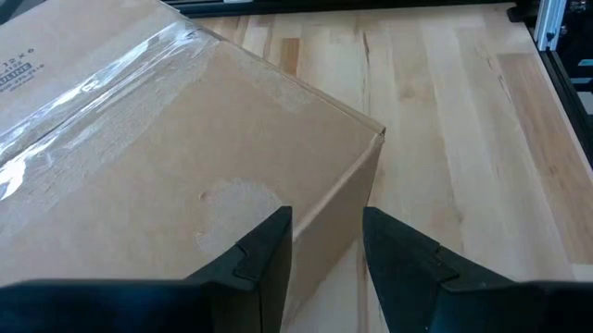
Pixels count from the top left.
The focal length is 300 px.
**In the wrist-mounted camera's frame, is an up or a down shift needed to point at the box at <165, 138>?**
Move the hand up.

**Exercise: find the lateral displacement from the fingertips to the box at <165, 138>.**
Approximately 8.4 cm to the left.

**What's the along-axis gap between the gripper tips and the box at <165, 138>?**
The box at <165, 138> is 6.5 cm ahead.

